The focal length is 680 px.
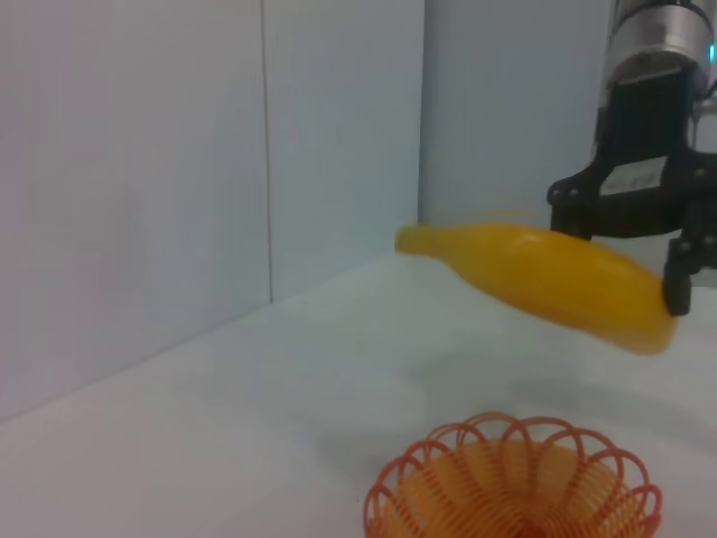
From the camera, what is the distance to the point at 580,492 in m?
0.40

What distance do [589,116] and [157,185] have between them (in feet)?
2.05

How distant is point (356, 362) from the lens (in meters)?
0.66

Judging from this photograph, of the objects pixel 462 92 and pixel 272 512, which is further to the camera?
pixel 462 92

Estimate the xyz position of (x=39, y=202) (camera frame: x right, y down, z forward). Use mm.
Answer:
(-240, -54, 532)

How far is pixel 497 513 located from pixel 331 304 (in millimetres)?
456

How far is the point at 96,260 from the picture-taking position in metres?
0.59

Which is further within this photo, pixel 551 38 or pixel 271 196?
pixel 551 38

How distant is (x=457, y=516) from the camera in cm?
38.8

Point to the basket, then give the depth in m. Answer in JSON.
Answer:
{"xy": [515, 488], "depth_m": 0.411}

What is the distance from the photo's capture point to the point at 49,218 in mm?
541

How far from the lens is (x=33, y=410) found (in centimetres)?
56.1

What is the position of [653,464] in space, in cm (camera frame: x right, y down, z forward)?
(21.6, 13.8, 49.3)

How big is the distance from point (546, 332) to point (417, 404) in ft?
0.77

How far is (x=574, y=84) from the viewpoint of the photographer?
96.4 cm

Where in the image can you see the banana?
(560, 280)

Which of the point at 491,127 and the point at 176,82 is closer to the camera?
the point at 176,82

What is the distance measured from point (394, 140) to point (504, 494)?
69.2cm

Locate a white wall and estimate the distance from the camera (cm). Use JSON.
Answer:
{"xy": [169, 169], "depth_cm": 64.1}

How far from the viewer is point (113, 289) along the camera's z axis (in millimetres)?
609
